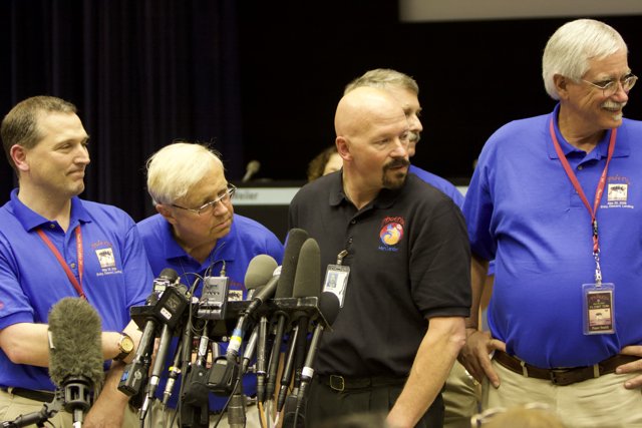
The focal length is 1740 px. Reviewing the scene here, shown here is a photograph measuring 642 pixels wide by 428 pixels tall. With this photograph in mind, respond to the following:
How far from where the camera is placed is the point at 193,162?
6.24 meters

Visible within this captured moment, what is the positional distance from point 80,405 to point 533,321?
5.67 feet

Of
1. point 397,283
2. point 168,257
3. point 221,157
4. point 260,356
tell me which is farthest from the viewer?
point 221,157

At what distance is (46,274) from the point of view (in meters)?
6.00

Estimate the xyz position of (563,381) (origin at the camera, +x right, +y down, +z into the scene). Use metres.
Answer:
(0.79, 0.55, 5.69)

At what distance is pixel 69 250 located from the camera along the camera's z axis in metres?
6.18

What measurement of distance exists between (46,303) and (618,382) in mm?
1953

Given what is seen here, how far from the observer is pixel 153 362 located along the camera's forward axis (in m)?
4.55

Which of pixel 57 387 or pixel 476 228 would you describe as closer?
pixel 57 387

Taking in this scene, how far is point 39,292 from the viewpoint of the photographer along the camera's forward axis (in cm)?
598

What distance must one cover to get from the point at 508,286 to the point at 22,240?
169 centimetres

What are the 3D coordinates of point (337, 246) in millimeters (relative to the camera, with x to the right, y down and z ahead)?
(53, 104, 5637)

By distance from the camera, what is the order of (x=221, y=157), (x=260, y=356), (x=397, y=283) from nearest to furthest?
(x=260, y=356), (x=397, y=283), (x=221, y=157)

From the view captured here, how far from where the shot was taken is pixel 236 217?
6746 mm

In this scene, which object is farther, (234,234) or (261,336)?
(234,234)

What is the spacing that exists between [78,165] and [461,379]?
199cm

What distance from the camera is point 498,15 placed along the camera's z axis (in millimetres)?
11793

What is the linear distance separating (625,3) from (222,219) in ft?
19.5

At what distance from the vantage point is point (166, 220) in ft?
21.7

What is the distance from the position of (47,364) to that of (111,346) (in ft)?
0.77

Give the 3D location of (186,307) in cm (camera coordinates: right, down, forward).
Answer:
(-36, 25, 463)

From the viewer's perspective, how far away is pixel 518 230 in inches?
229

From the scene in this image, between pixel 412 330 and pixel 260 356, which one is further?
pixel 412 330
